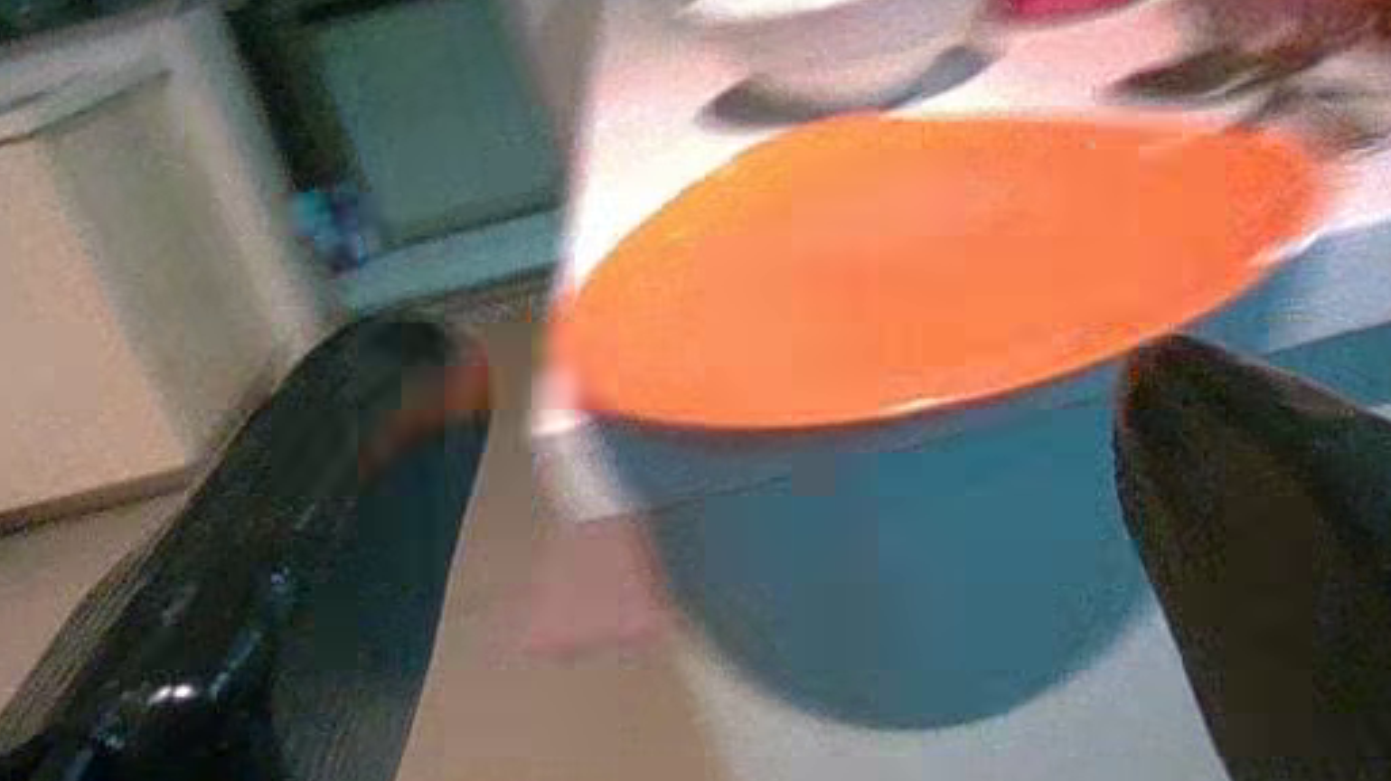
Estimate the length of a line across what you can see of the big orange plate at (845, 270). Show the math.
Physical span ≈ 22.3 cm
Endpoints: (575, 295), (1309, 228)
Span in the image = √((1309 − 575)² + (295 − 228)²) = 737 px
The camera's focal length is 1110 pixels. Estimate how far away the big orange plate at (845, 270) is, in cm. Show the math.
Depth = focal length × physical span ÷ span in the image = 1110 × 22.3 ÷ 737 = 33.6 cm
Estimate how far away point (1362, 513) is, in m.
0.069
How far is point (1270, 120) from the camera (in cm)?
40.1
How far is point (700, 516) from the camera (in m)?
0.349
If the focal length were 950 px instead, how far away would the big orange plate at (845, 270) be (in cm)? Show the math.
Depth = focal length × physical span ÷ span in the image = 950 × 22.3 ÷ 737 = 28.7 cm
